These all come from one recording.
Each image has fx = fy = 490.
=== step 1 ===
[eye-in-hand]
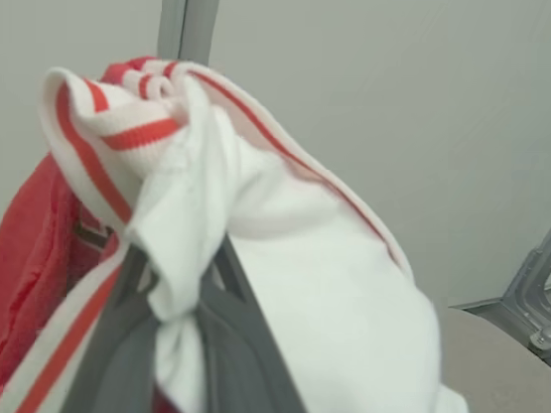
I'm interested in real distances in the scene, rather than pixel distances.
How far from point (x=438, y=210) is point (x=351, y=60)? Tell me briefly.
Somewhere around 394 millimeters.
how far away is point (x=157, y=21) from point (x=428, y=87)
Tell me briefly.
431 millimeters or so.
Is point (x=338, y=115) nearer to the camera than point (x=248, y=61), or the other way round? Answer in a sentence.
That's point (x=248, y=61).
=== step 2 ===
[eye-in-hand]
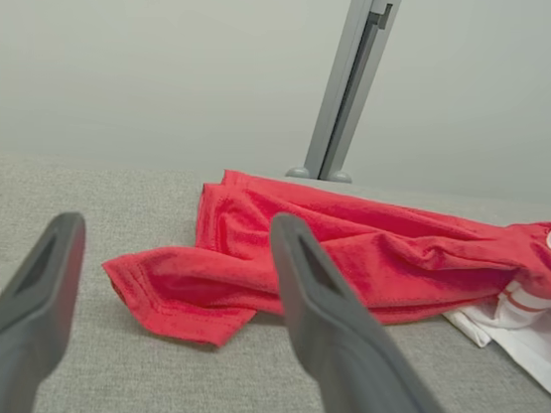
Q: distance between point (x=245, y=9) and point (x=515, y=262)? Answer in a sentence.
That's roughly 499 millimeters.
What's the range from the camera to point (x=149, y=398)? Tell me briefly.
Estimated at 227 millimeters.
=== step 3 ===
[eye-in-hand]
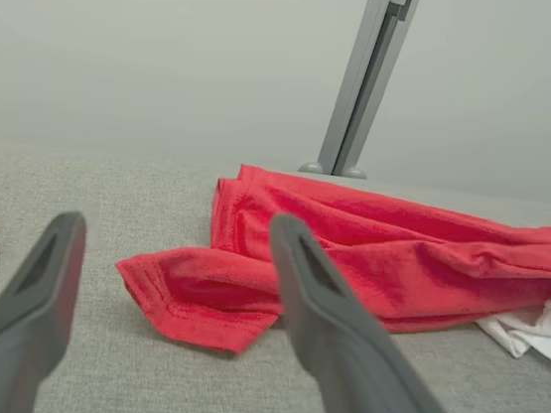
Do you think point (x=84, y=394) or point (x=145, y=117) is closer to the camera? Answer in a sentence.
Point (x=84, y=394) is closer.
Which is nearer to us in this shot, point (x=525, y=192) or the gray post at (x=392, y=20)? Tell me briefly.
The gray post at (x=392, y=20), I think.
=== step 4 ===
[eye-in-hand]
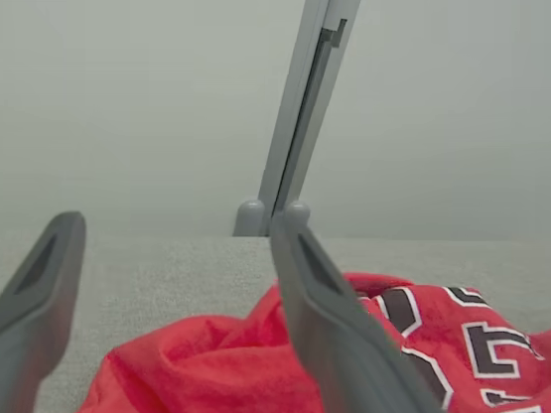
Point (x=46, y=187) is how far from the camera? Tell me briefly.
600 millimeters.
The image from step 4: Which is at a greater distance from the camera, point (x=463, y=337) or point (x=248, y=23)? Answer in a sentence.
My answer is point (x=248, y=23).
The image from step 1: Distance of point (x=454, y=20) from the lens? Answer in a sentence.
It's 721 millimeters away.
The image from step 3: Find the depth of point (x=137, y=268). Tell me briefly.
Estimated at 230 millimeters.
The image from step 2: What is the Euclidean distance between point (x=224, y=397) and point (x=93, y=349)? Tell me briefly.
~71 millimeters
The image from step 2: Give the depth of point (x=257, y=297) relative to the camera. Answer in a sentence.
The camera is 272 millimeters from point (x=257, y=297).
